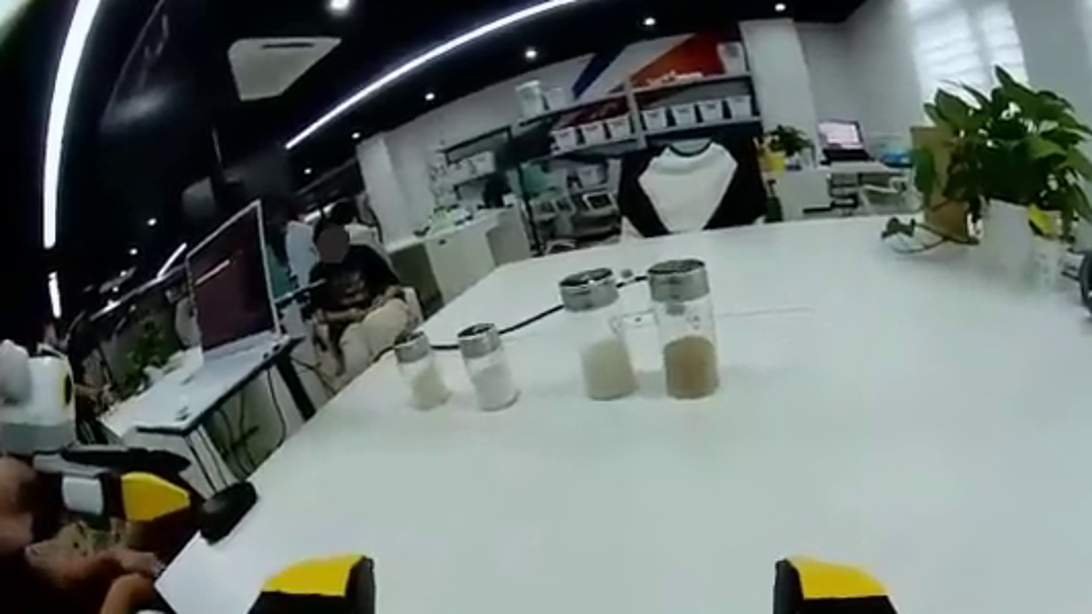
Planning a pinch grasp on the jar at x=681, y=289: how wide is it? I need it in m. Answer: Roughly 0.050 m
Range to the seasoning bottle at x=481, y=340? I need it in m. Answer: Roughly 0.444 m
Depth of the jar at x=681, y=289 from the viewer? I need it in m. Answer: Roughly 0.361 m
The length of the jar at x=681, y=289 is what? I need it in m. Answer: Roughly 0.131 m
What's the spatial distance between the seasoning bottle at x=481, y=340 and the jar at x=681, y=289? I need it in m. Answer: Roughly 0.212 m
